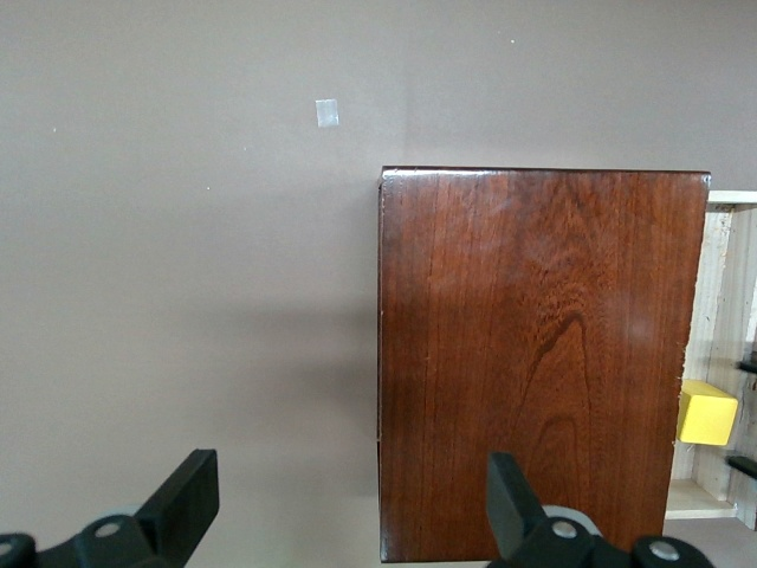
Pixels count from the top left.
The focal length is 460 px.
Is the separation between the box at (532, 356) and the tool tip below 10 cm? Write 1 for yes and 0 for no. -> 0
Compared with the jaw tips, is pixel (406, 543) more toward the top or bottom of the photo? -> bottom
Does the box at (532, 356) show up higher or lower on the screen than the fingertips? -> higher
